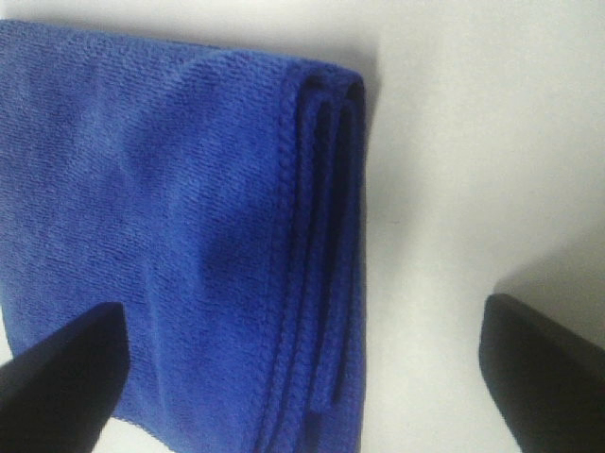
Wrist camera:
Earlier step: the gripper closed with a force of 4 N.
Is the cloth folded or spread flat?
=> The cloth is folded.
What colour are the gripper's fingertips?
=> Black
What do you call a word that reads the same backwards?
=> A palindrome
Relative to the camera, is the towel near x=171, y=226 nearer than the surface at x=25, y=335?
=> yes
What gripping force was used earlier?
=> The gripping force used earlier was 4 N.
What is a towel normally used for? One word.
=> Drying
